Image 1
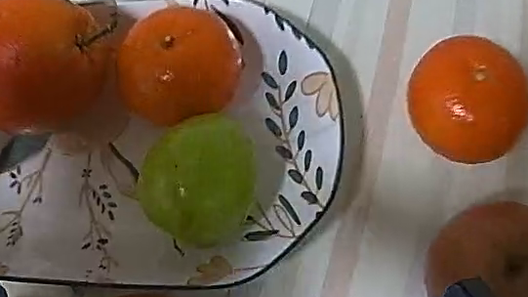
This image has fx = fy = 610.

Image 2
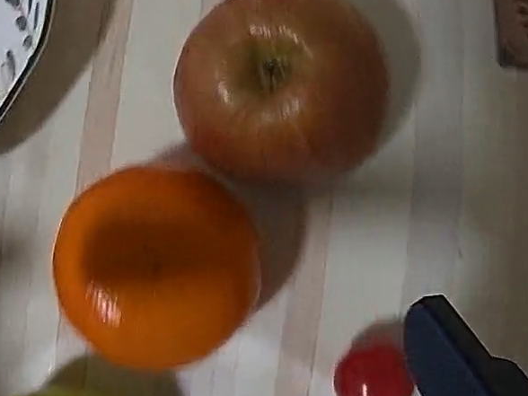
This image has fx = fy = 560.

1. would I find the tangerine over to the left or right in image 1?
right
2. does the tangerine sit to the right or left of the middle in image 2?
left
